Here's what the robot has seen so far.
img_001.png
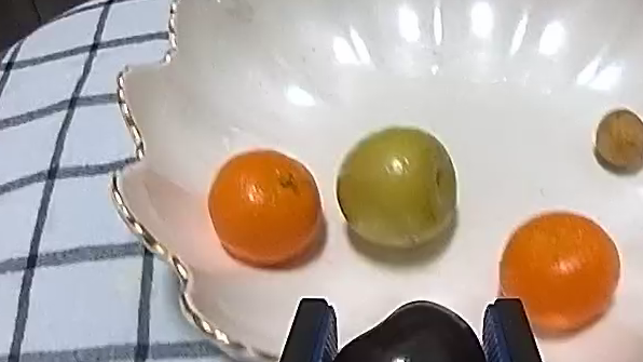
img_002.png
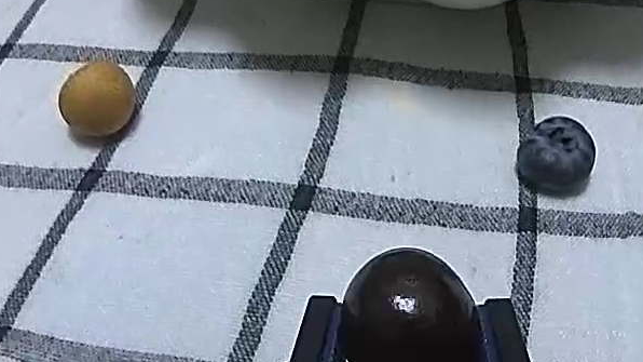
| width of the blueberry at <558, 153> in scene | 2.2 centimeters |
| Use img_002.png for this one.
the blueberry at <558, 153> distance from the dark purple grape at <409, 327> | 8.5 centimeters |
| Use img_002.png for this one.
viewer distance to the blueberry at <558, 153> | 17.6 centimeters |
